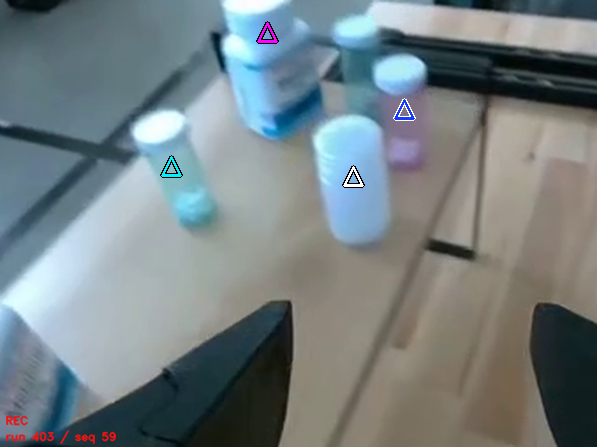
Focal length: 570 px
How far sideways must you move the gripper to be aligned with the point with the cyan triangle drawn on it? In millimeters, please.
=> Left 113 mm.
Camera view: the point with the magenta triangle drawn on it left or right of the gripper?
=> Left.
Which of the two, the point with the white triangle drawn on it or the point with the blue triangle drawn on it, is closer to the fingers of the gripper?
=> The point with the white triangle drawn on it.
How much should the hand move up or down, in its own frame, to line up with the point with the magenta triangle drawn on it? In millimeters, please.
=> Up 52 mm.
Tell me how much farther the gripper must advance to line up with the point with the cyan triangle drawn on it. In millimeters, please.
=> 187 mm.
